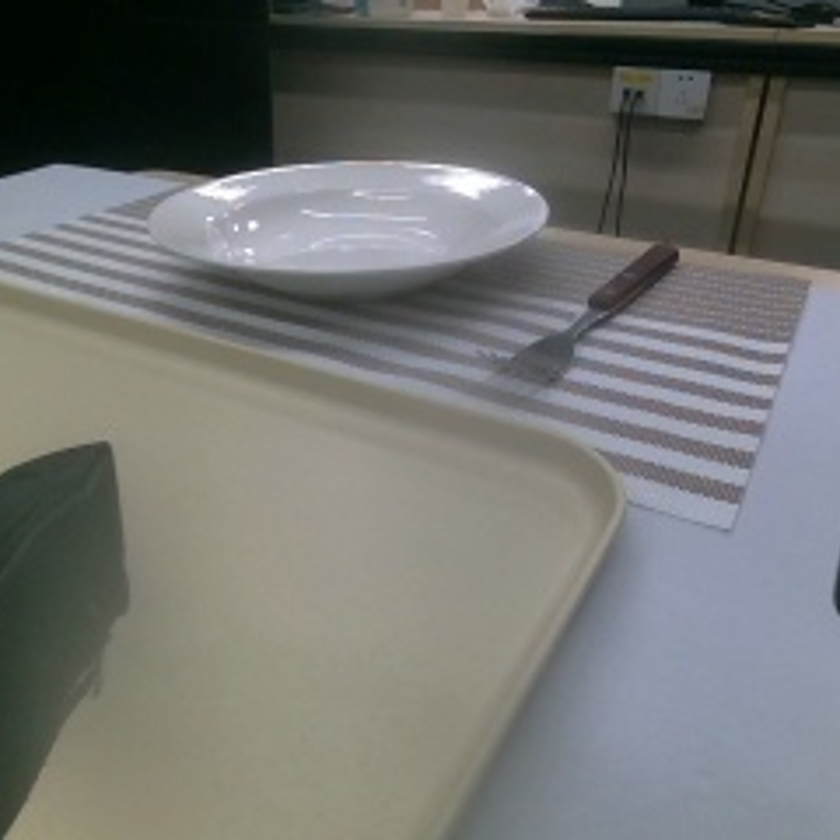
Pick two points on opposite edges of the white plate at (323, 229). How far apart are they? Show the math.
Physical span: about 19.5 cm
Edges: (152, 229), (540, 229)
Apparent span = 540 - 152 = 388 px
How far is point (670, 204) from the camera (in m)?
1.473
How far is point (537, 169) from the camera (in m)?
1.528
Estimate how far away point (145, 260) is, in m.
0.440
